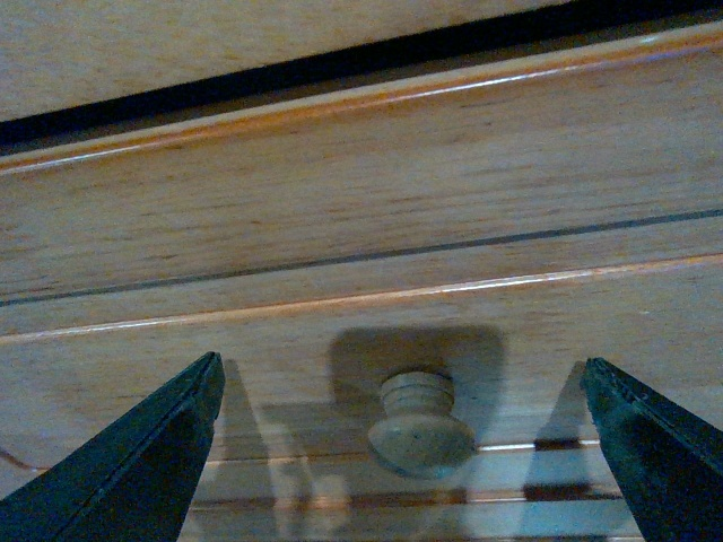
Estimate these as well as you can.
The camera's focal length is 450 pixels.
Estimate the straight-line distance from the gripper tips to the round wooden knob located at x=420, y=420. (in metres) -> 0.011 m
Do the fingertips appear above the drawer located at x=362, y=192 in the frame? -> no
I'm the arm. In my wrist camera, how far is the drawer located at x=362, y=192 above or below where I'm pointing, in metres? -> 0.044 m up
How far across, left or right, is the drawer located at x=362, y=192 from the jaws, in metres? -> 0.009 m left
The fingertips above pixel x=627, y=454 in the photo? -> yes
